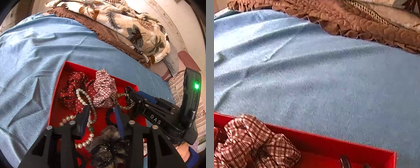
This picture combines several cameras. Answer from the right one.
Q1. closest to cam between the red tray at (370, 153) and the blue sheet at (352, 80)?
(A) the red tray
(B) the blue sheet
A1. A

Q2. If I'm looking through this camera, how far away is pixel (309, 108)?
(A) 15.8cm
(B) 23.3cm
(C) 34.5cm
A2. B

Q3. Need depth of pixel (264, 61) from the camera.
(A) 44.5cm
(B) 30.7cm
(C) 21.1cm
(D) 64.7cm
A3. B

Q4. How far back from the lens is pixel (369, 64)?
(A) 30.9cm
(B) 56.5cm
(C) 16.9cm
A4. A

